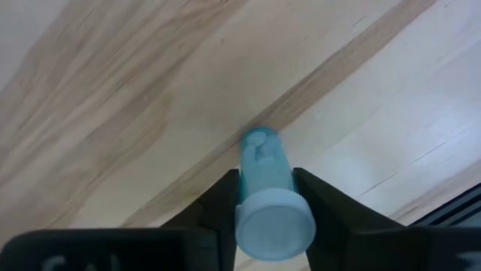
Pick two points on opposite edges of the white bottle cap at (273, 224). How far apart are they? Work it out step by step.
Actual size ≈ 2.4 cm
Opposite edges: (236, 224), (315, 224)
Size in the image = 315 - 236 = 79 px
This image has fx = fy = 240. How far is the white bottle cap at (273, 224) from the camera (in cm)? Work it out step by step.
Distance from the camera = focal length × actual size / size in the image = 240 × 2.4 / 79 = 7.3 cm
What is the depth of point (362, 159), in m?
0.150
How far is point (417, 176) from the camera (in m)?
0.161
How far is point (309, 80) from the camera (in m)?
0.126
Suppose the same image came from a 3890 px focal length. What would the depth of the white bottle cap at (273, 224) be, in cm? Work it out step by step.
Distance from the camera = focal length × actual size / size in the image = 3890 × 2.4 / 79 = 118.2 cm
